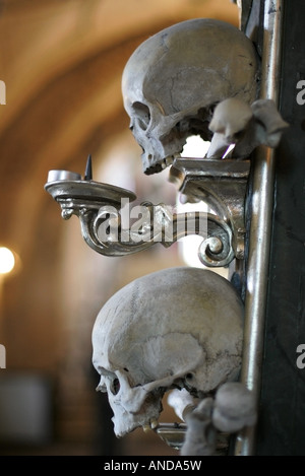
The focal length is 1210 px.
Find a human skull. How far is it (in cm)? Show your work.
Pixel: (166, 342)
Edges: (109, 395), (229, 283)
Size in pixels = sqrt((229 - 109)**2 + (395 - 283)**2) = 164 px
Real size ~ 18.5 cm
Distance = focal length * real size / size in pixels = 1210 * 18.5 / 164 = 136.5 cm
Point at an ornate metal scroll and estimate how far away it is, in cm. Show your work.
Pixel: (153, 219)
Edges: (47, 191), (240, 240)
Size in pixels = sqrt((240 - 47)**2 + (240 - 191)**2) = 199 px
Real size ~ 23.5 cm
Distance = focal length * real size / size in pixels = 1210 * 23.5 / 199 = 142.9 cm
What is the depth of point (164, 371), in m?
1.360
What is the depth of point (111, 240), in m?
1.433
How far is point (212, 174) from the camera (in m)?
1.395
